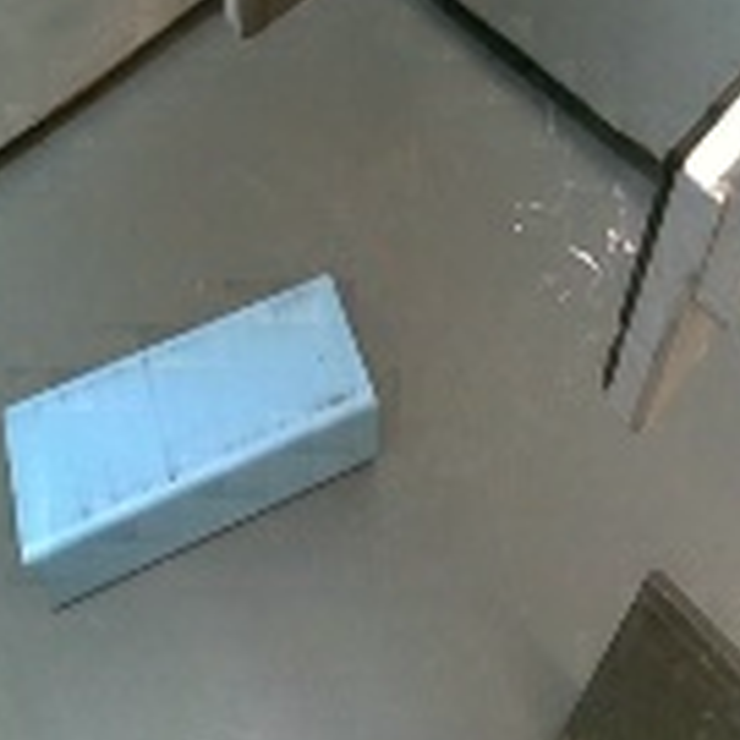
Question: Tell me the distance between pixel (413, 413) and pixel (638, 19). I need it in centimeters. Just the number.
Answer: 14.3

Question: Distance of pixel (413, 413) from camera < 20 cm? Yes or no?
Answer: no

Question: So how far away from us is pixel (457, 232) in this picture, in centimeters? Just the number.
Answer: 30.7

